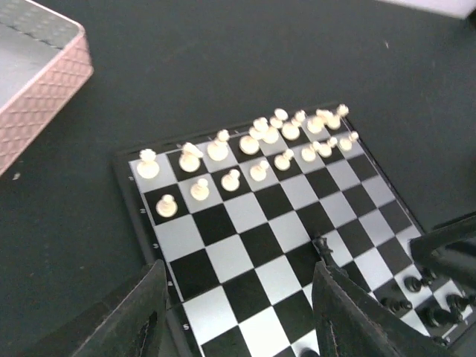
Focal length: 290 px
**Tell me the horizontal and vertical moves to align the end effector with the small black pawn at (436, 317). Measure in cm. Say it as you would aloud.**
right eighteen centimetres; down sixteen centimetres

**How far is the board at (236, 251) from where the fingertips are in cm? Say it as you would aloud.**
fifteen centimetres

